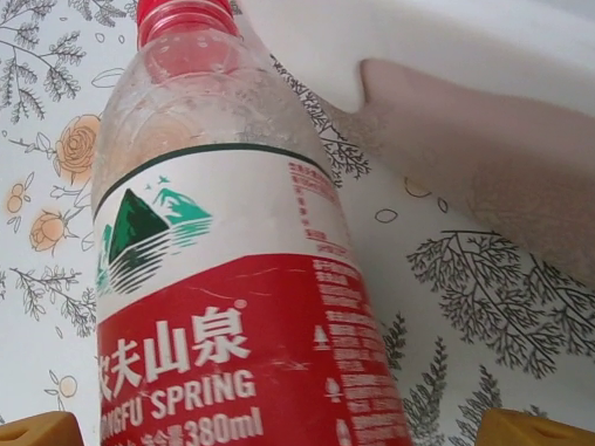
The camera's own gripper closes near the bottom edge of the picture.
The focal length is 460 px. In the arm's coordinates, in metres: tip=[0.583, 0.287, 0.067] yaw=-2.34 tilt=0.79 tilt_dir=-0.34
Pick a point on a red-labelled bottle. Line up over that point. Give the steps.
Red-labelled bottle: at (241, 338)
Going straight down, the gripper lands at: (279, 434)
Offset right in the image: about 0.004 m
Offset up in the image: about 0.016 m
Image right, in the arm's axes = (cos(yaw), sin(yaw)) = (cos(-2.34), sin(-2.34)) = (-0.696, -0.718)
Image up, in the arm's axes = (-sin(yaw), cos(yaw)) = (0.718, -0.696)
Move = offset right * image right + offset up * image up = 0.004 * (-0.696, -0.718) + 0.016 * (0.718, -0.696) = (0.009, -0.014) m
Goal = tip + move = (0.583, 0.287) + (0.009, -0.014) = (0.592, 0.273) m
Length of the move = sqrt(0.009^2 + (-0.014)^2) = 0.017 m
Lined up before moving (within 0.02 m)? 0.017 < 0.02, so yes
